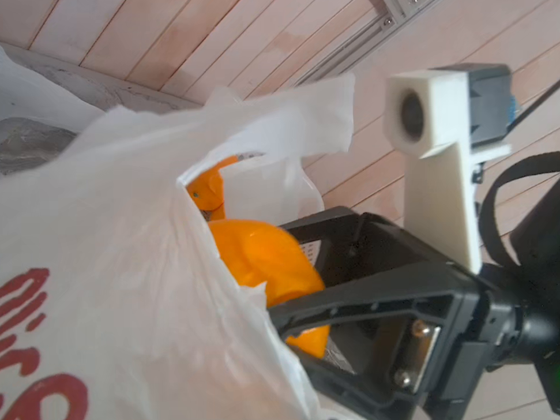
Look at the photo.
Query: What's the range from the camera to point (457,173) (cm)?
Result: 16 cm.
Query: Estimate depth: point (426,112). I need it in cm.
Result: I'd say 15 cm.
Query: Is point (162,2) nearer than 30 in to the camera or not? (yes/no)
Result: Yes.
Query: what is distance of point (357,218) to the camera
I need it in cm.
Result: Roughly 21 cm from the viewpoint.
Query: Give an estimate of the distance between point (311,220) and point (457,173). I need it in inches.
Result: Best guess: 3 in.
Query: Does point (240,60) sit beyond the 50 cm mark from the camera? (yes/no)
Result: Yes.
